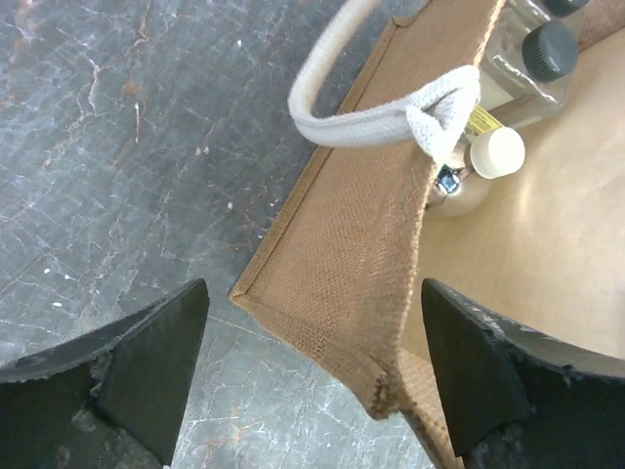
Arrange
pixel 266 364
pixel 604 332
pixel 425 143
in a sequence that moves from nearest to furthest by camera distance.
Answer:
1. pixel 425 143
2. pixel 604 332
3. pixel 266 364

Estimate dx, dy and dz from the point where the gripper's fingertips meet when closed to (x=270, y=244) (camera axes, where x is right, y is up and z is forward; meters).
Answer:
(-0.039, 0.010, 0.185)

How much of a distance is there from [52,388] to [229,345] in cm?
27.8

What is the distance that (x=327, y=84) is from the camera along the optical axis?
377mm

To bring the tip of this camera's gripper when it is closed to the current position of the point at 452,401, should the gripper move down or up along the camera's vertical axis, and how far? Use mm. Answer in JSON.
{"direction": "down", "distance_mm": 31}

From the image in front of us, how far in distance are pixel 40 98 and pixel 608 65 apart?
0.42 meters

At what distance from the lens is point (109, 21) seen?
0.31 m

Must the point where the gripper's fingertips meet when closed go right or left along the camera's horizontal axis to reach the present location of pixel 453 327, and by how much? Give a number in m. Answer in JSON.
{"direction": "right", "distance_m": 0.042}

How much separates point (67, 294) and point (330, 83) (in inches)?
11.69

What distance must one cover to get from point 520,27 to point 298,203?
0.679ft

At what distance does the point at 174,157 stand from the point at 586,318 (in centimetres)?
31.1

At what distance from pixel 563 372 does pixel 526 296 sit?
18.8 centimetres

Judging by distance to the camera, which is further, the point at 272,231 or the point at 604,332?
the point at 272,231

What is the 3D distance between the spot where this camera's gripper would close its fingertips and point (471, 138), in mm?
177

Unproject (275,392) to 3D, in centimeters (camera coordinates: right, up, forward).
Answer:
(-3.8, -14.2, 34.0)

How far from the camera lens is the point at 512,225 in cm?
26.5

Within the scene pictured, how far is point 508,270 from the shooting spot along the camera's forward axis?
0.822 ft

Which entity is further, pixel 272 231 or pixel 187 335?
pixel 272 231

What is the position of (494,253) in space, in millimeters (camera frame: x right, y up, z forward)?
(123, -14, 266)

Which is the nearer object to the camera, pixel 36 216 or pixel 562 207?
pixel 562 207

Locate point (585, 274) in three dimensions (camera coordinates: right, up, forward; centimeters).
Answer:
(14.9, -2.2, 21.1)

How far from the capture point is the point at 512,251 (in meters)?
0.26

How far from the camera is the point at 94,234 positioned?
0.977ft

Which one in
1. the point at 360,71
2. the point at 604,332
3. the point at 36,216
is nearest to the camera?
the point at 604,332

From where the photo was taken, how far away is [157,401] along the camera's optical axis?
0.10 meters

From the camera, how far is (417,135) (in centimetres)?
11.9

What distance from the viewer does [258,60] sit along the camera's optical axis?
13.94 inches
